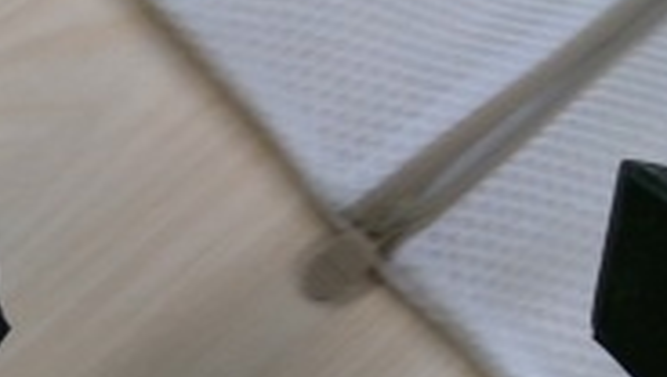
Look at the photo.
<question>What is the distance between point (415, 125) and point (454, 208), measured point to point in centimetres?</question>
<answer>2.4 cm</answer>
<question>depth of point (454, 208)
[centimetres]</question>
<answer>Approximately 20.1 cm.</answer>
<question>From this vantage point, how far off is point (357, 204) in centimetres?</question>
<answer>Roughly 19.3 cm from the viewpoint.</answer>
<question>What is the Euclidean distance between point (357, 204) and point (498, 96) in centimetres?</question>
<answer>I get 5.2 cm.</answer>
<question>In this picture, how far from the camera is point (179, 96) in centimetres?</question>
<answer>The camera is 19.0 cm from point (179, 96).</answer>
<question>Compute the norm of the vector from point (516, 324) to point (447, 251). [centimetres]</question>
<answer>About 2.3 cm.</answer>
<question>How far away from the viewer does point (447, 251) sit in centimetres?</question>
<answer>It's about 19.4 cm away.</answer>
